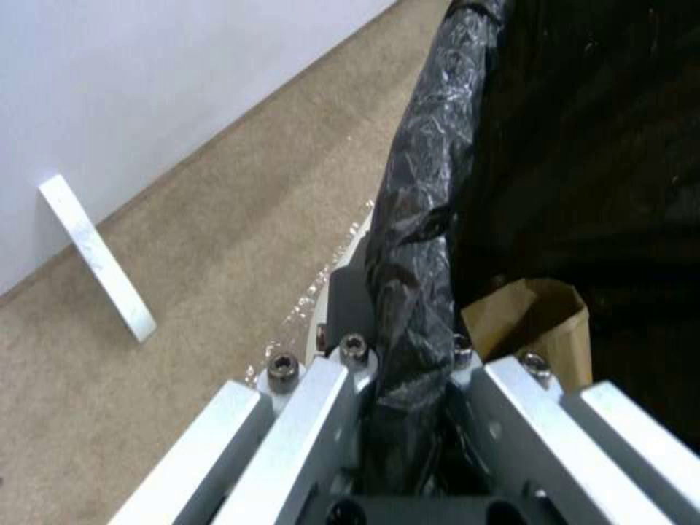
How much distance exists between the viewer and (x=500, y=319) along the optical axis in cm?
27.2

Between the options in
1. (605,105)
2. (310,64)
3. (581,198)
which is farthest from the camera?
(310,64)

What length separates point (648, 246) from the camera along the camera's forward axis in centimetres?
20.8

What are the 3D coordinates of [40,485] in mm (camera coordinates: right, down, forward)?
(-314, 170, 357)

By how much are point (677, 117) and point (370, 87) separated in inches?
22.67

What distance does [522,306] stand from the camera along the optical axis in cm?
26.3

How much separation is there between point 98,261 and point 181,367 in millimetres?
131

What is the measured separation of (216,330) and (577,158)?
16.04 inches

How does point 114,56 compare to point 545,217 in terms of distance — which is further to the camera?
point 114,56

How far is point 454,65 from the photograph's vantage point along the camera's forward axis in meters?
0.118

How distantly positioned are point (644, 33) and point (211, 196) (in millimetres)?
505

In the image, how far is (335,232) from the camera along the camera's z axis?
1.804 feet

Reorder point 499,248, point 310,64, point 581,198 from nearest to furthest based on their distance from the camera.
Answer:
point 581,198 < point 499,248 < point 310,64

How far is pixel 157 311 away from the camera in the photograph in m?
0.450

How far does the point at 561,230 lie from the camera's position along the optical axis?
23.1cm

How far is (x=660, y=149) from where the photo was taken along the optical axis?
188 mm

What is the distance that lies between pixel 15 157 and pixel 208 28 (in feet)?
0.784

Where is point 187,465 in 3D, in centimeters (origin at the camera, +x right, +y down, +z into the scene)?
(-3.1, 2.9, 6.7)

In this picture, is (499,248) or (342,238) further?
(342,238)

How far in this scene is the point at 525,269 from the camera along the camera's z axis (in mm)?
257

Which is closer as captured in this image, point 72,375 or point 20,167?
point 20,167

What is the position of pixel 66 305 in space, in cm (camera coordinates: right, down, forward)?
(-34.8, 4.1, 43.2)

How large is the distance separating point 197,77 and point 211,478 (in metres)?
0.503
